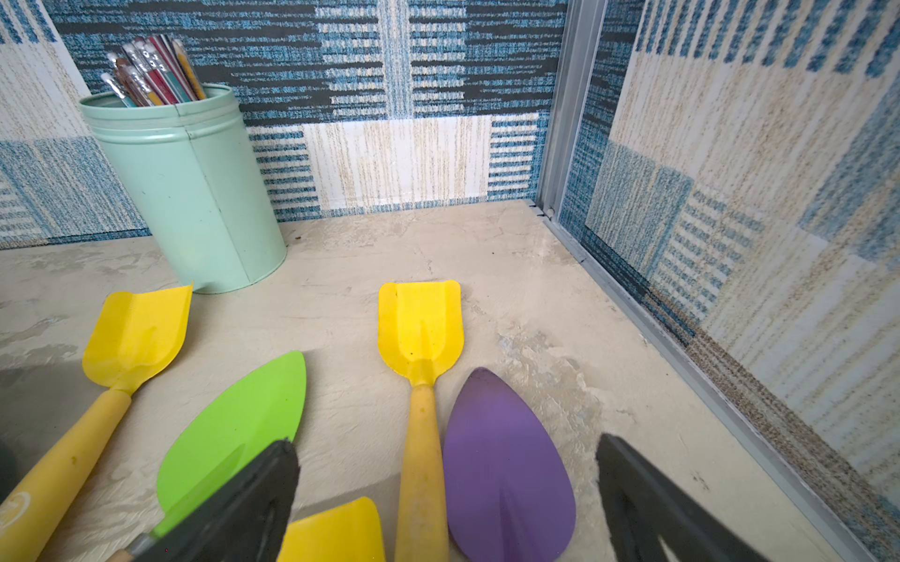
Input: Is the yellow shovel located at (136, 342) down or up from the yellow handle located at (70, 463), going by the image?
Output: Up.
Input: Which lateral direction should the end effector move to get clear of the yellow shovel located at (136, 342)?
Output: Right.
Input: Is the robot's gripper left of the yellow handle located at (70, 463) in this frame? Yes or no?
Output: No.
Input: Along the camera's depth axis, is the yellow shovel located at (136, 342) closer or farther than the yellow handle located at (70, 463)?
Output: Farther.
